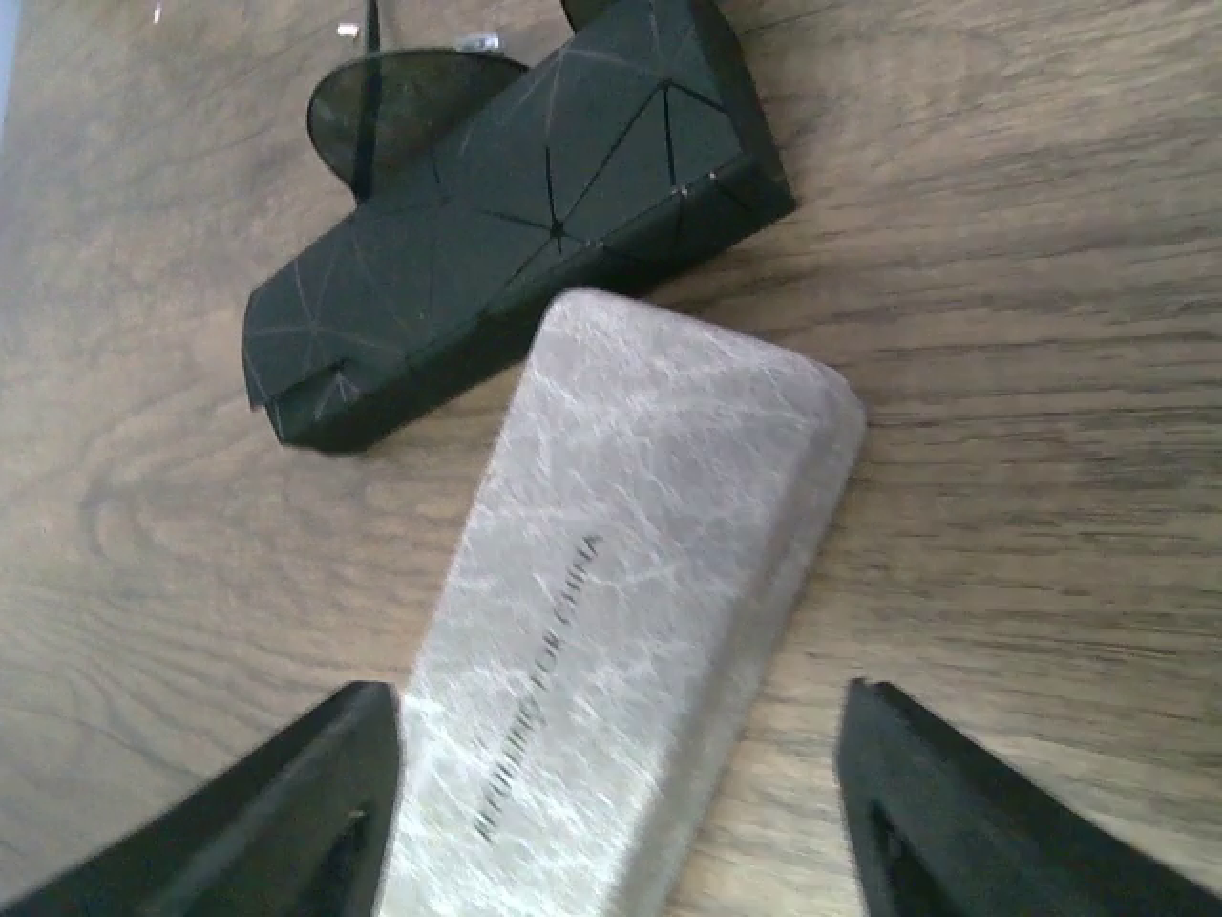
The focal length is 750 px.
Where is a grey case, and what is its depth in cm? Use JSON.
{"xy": [669, 469], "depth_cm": 13.8}
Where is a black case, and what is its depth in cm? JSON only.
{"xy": [625, 161], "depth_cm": 15.3}
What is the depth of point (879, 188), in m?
0.157
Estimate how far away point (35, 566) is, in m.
0.381
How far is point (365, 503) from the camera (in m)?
0.239
